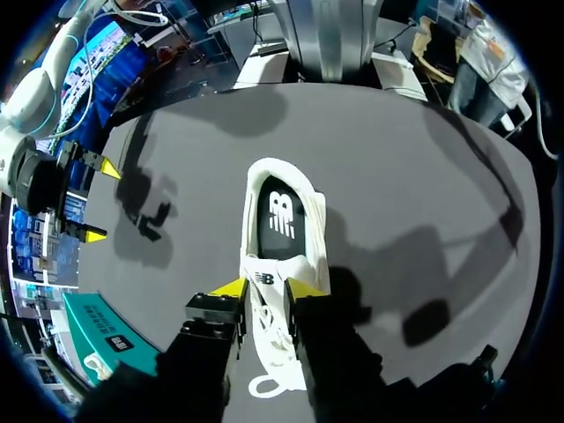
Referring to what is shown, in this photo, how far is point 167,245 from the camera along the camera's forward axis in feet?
0.999

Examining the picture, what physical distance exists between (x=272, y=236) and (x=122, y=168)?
1.678 feet

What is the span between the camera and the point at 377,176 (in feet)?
0.805

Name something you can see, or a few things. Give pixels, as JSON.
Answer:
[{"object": "tongue", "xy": [265, 278]}]

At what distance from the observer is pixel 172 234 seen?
0.306 meters

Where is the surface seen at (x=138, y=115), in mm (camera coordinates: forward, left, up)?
(1805, 1897, 1329)

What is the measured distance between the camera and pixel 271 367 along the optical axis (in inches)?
6.29

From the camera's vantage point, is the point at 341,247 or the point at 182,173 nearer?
the point at 341,247

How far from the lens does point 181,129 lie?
368mm

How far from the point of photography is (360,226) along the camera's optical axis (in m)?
0.237

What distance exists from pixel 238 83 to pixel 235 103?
463mm

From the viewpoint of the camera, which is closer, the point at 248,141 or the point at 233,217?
the point at 233,217

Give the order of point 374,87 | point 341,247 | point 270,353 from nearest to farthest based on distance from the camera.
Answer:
point 270,353 < point 341,247 < point 374,87

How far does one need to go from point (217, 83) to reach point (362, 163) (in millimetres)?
1897

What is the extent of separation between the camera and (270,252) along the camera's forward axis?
227 millimetres

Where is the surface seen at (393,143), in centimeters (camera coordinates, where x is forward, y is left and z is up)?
(24.9, -19.4, 11.2)

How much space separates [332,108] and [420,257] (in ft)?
0.938

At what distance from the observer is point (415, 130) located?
24.2 centimetres
